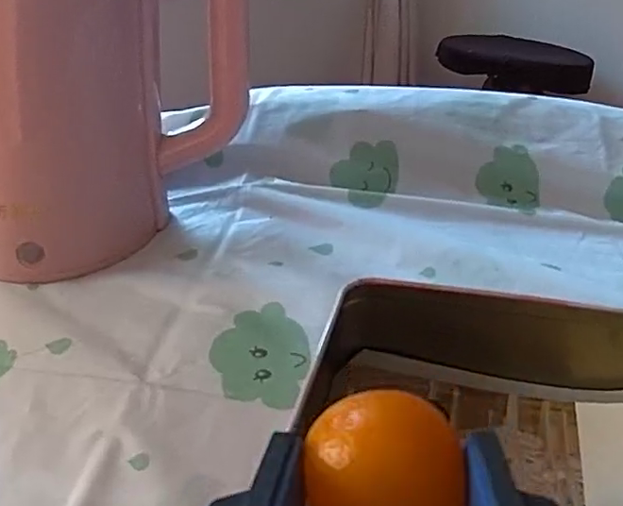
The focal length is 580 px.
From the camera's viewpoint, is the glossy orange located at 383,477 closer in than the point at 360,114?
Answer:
Yes
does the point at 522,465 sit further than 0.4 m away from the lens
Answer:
No
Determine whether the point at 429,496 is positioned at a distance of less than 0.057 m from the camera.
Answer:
No
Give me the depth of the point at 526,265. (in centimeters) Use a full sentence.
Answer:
The distance from the camera to the point at 526,265 is 29.4 cm.
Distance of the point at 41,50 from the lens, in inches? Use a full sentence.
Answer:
The point at 41,50 sits 10.2 in from the camera.
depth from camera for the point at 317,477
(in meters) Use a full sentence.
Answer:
The z-distance from the camera to the point at 317,477 is 0.107 m.
